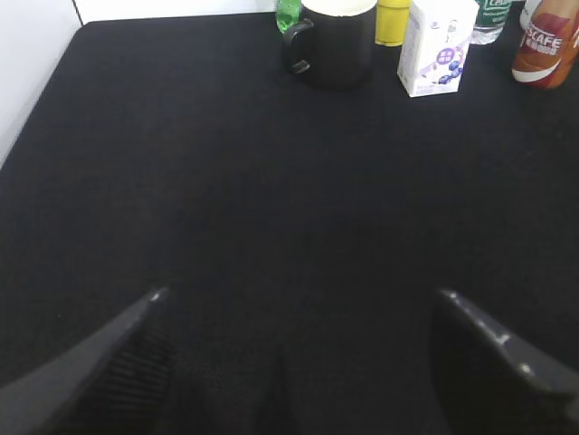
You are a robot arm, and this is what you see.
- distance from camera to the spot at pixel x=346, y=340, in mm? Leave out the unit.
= 297
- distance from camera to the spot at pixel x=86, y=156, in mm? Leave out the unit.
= 425
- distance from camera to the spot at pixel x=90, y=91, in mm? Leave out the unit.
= 497
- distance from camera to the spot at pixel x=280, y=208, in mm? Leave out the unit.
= 376
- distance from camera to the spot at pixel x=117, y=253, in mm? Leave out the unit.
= 349
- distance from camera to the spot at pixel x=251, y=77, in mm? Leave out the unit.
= 510
